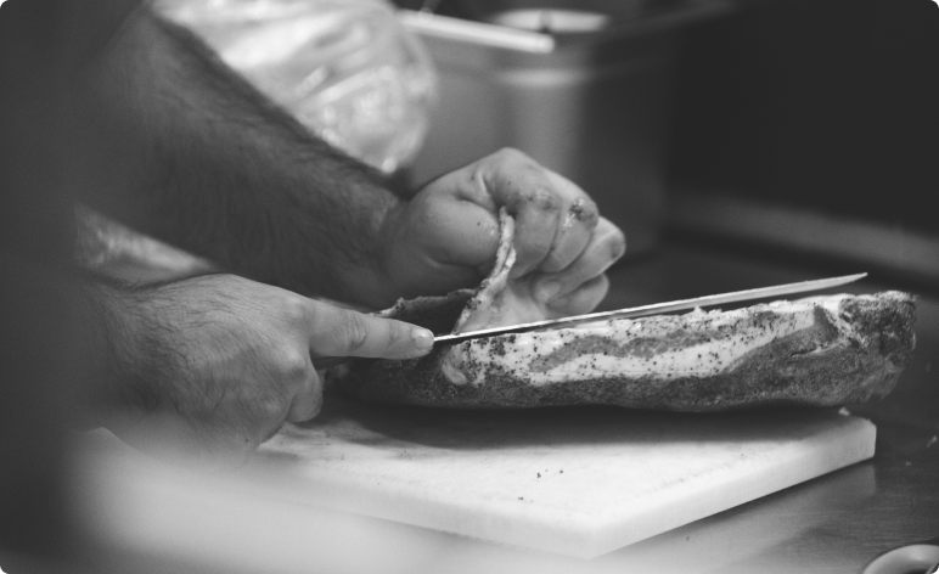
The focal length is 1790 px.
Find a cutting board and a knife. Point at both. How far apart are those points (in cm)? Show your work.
Cutting board: at (554, 468), depth ≈ 96.2 cm
Knife: at (634, 311), depth ≈ 101.7 cm
Offset in the image plane ≈ 9.7 cm
Depth offset = 101.7 - 96.2 = 5.5 cm
Distance = sqrt(offset in the image plane^2 + depth offset^2) = sqrt(9.7^2 + 5.5^2) = 11.2 cm
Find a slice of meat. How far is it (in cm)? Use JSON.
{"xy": [645, 352], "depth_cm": 96.5}
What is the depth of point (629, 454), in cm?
97.7
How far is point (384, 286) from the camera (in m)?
1.11
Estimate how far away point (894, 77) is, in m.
1.44
